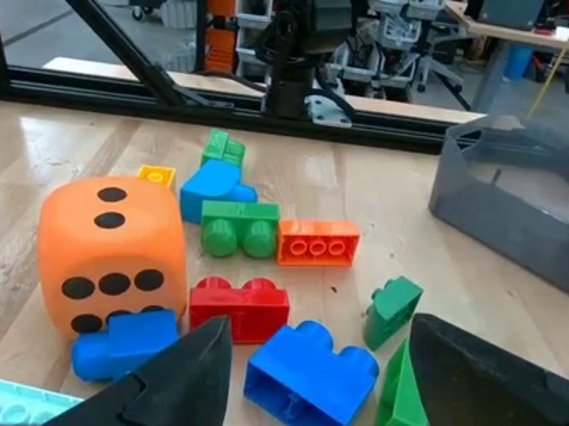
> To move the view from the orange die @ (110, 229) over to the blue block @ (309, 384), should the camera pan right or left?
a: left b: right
b
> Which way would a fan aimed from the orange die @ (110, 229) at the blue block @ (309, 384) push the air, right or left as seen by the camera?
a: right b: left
a
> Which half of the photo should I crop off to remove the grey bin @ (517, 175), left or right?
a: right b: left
a
